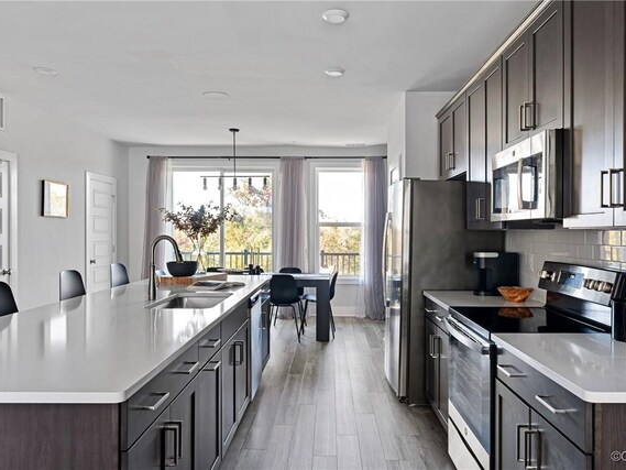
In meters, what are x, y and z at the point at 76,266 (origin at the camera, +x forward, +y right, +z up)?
(6.17, -2.96, -0.40)

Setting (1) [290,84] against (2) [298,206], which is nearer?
(1) [290,84]

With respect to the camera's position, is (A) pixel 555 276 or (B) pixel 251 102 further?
(B) pixel 251 102

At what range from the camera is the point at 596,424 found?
51.4 inches

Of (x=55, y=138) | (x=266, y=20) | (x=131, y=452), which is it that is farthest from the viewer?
(x=55, y=138)

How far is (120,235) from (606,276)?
6.88 metres

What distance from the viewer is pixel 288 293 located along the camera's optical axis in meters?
5.68

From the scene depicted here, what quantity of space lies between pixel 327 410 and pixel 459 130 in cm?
230

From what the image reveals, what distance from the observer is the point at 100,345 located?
172 centimetres

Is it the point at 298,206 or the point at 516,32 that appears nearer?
the point at 516,32

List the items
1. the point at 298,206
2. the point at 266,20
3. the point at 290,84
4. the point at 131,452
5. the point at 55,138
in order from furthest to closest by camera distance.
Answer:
the point at 298,206, the point at 55,138, the point at 290,84, the point at 266,20, the point at 131,452

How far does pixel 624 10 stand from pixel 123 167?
23.6ft

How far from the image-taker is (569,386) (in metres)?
1.37

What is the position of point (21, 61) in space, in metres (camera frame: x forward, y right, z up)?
(3.80, -2.24, 1.34)

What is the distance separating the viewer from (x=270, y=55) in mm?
3588

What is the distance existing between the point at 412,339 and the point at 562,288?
1293 mm

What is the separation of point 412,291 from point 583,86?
199 cm

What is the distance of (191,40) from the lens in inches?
131

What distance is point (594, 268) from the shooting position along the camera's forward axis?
224 cm

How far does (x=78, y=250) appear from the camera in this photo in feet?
20.4

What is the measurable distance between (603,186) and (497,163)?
103 cm

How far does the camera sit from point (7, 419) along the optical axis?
1276 mm

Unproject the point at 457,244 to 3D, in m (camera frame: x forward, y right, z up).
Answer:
(3.51, 1.05, -0.07)
